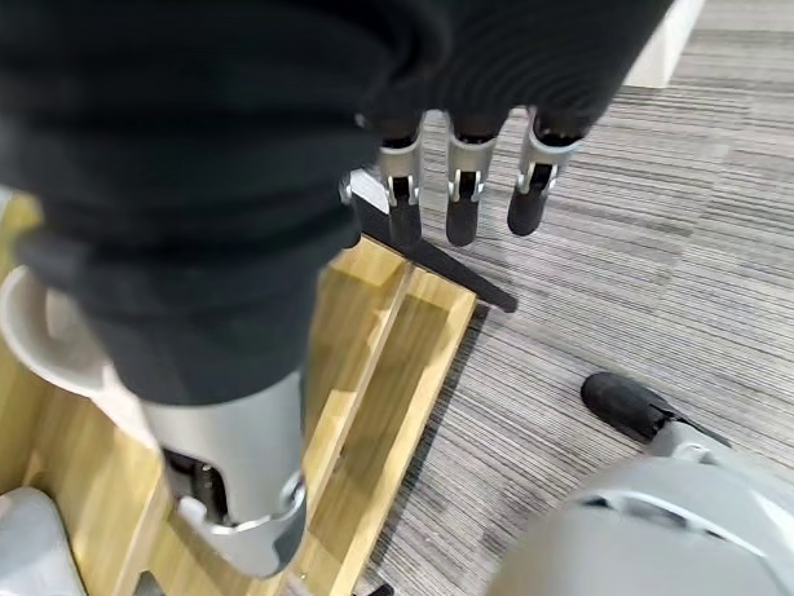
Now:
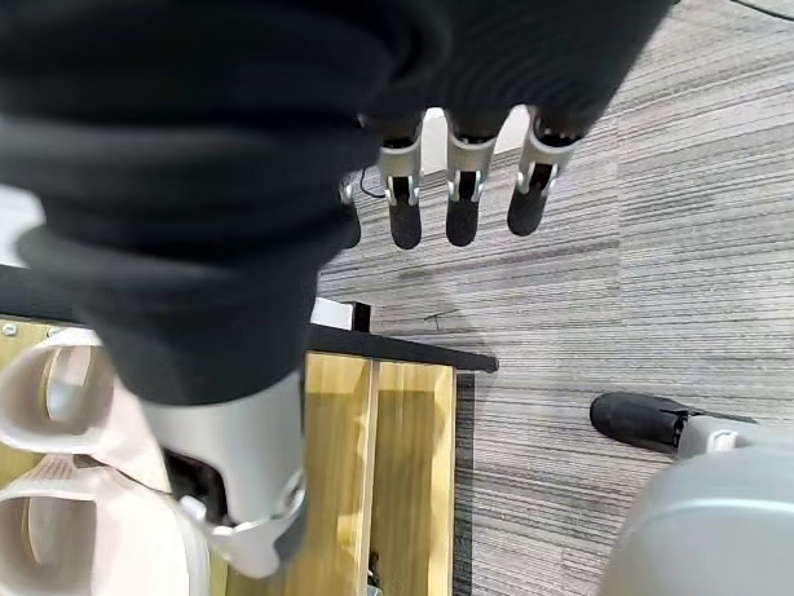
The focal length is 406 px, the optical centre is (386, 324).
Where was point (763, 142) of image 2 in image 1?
out of view
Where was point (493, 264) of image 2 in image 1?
[554, 206]
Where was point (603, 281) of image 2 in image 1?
[656, 265]
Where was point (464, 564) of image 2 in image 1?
[417, 461]
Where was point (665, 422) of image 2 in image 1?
[649, 416]
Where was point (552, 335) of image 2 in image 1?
[581, 299]
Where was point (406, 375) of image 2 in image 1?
[428, 285]
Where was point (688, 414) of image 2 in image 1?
[673, 417]
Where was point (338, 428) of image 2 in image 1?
[356, 315]
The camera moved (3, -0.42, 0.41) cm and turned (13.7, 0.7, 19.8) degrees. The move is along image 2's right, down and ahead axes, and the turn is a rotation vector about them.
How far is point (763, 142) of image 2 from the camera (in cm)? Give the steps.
Match in image 1: out of view, so can't triangulate
Estimated depth ~ 49.7 cm
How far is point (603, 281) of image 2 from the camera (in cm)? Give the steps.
Match in image 1: (656, 265)
Lens distortion: small
Corrected for the turn = (656, 265) rotated by (-13.7, -0.7, -19.8) degrees = (622, 277)
Parallax in x = 622 - 603 = 19 px
Pixels from centre = 622 - 386 = 236 px
Depth = (focal length * move right - pixels from centre * move ahead) / parallax = (406 * 3 - 236 * 0.41) / 19 = (1218 - 96.76) / 19 = 1121.24 / 19 = 59.0 cm
